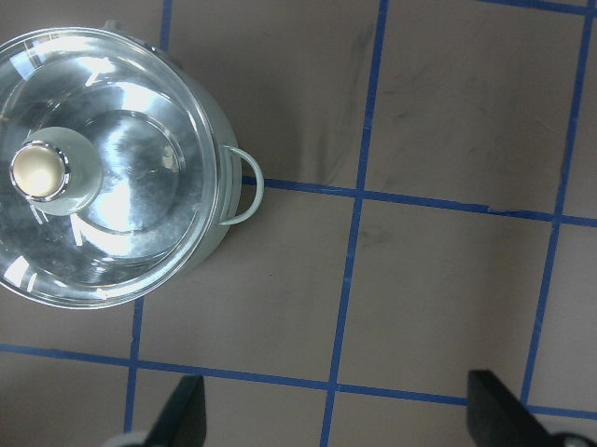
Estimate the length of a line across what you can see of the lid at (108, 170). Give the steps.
Actual size ≈ 24.3 cm
Edge pixels: (108, 31), (108, 304)
Size in pixels = 304 - 31 = 273 px
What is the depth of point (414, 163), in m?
0.500
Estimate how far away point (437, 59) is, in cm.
48.8
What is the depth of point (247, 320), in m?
0.517
